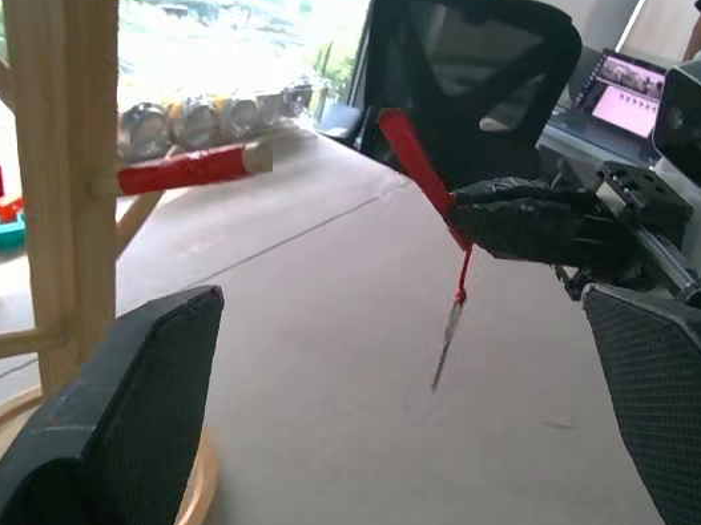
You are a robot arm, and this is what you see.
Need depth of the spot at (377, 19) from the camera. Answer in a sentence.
The depth is 45.4 inches.
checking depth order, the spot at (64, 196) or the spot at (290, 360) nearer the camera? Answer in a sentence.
It looks like the spot at (64, 196) is nearer.
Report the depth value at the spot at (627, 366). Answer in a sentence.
It's about 3.4 inches away.
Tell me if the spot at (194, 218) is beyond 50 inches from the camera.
nope
